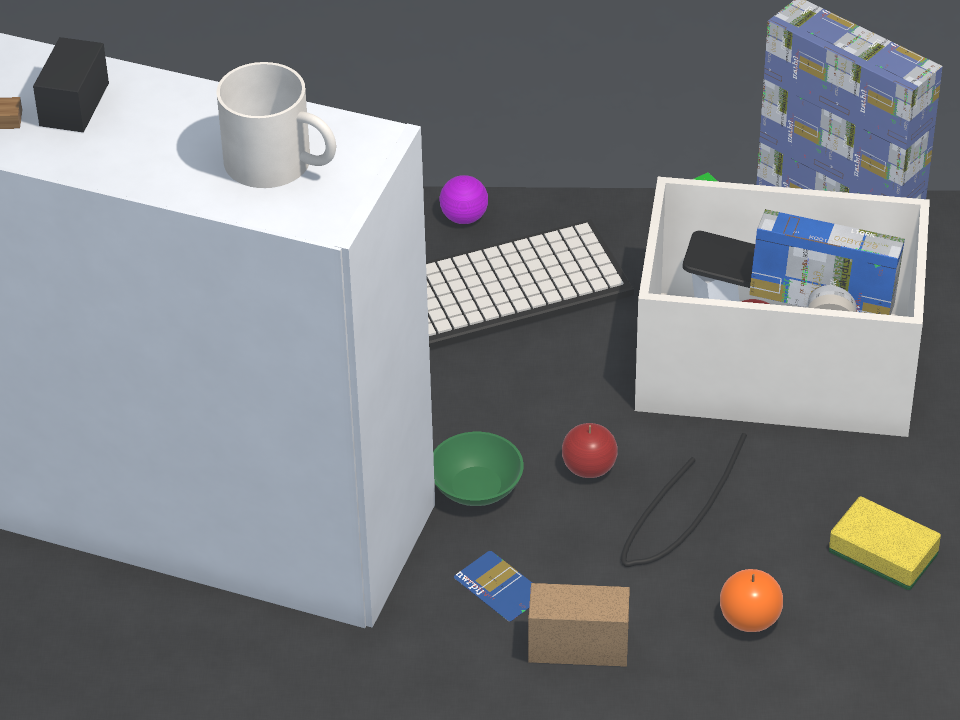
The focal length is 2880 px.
* **lens-to-surface at x=707, y=268 distance:** 3.2 m
* **distance camera to the ball at x=463, y=199:** 3.4 m
* **measured depth of the mug at x=268, y=126:** 2.6 m
* **the ball at x=463, y=199 → the surface at x=511, y=257 length:** 0.1 m
* **the bowl at x=476, y=468 / the sponge at x=884, y=543 distance:** 0.4 m
* **the surface at x=835, y=211 distance from lens:** 3.2 m
* **the surface at x=707, y=268 distance from the mug at x=268, y=126:** 0.7 m
* **the sponge at x=884, y=543 observed depth:** 3.0 m
